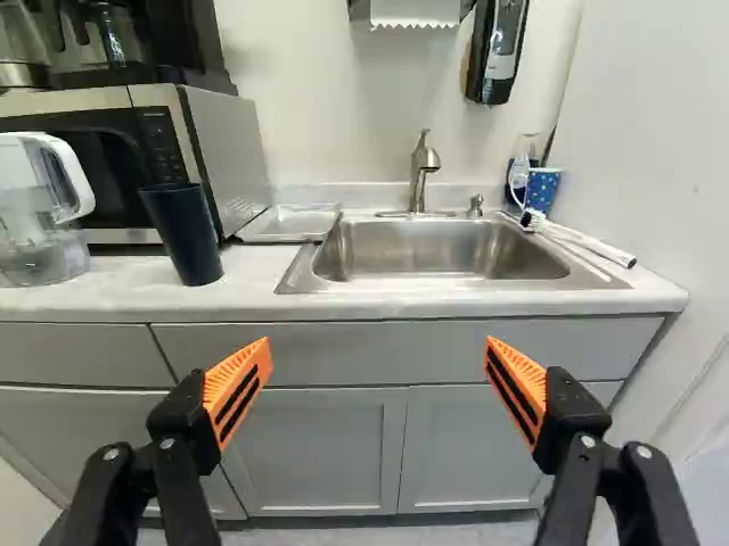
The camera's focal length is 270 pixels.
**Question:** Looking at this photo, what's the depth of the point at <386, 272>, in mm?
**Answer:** About 834 millimeters.

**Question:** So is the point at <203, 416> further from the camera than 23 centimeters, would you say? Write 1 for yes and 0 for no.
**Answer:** 0

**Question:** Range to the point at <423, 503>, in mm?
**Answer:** The camera is 703 millimeters from the point at <423, 503>.

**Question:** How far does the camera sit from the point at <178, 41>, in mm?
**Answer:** It's about 500 millimeters away.

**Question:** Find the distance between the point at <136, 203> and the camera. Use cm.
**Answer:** It's about 51 centimeters away.

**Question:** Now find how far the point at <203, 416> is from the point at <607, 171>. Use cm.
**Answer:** roughly 82 centimeters

